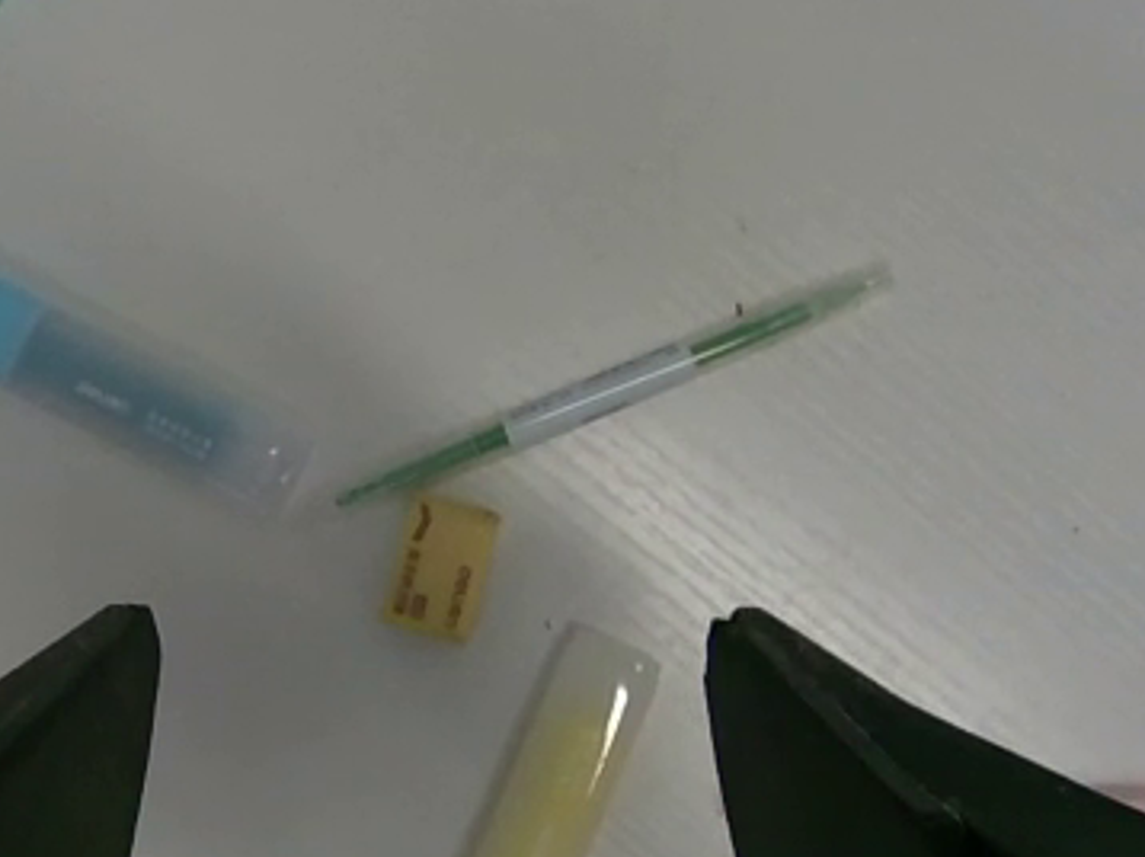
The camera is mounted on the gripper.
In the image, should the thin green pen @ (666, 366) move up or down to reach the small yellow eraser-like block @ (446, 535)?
Down.

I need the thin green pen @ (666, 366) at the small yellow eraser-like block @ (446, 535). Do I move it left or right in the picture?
Left.

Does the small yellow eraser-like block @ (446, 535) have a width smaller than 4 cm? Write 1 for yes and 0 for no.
1

